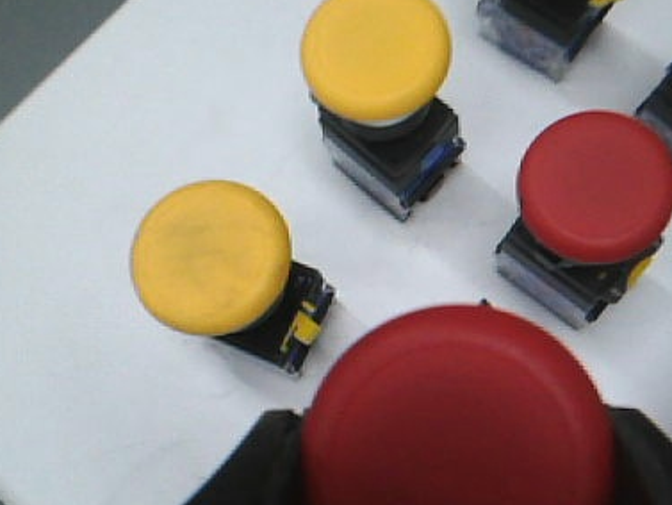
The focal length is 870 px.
Question: To slide the yellow button @ 213,259 toward the centre of the photo, which side of it should you push on, left or right?
Answer: left

Question: If you scanned the image starting at its right edge, which would you reach last, the red button @ 457,438 or the yellow button @ 213,259?
Answer: the yellow button

Question: If an editor dragged the two together until they overlapped, respecting occlusion by depth, which of the yellow button @ 213,259 or the red button @ 457,438 would get covered?
Answer: the yellow button

